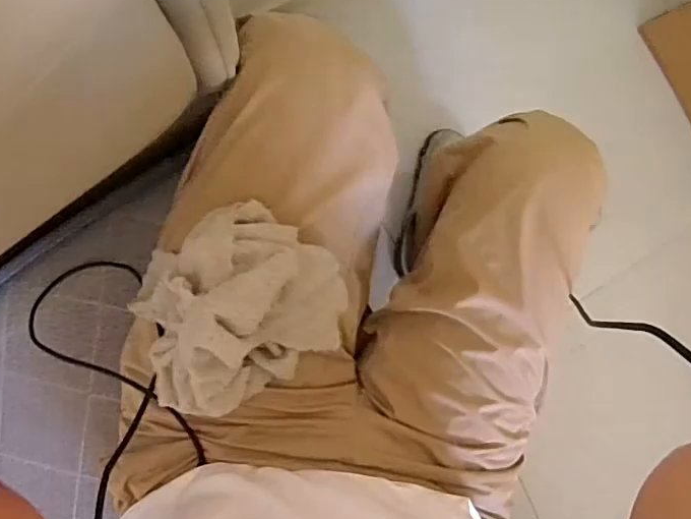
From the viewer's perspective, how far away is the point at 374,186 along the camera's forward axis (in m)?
0.57

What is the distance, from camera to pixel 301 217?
1.704ft

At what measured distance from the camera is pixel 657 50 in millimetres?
1117

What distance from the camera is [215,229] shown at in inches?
18.18

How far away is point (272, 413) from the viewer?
0.55m

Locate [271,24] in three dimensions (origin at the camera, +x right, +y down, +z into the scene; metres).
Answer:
(-0.061, -0.207, 0.521)

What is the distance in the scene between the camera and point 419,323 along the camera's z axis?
0.58 m

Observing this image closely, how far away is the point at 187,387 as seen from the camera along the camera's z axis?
47.7 cm

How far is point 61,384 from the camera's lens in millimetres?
642

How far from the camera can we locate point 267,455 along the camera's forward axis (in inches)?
20.36
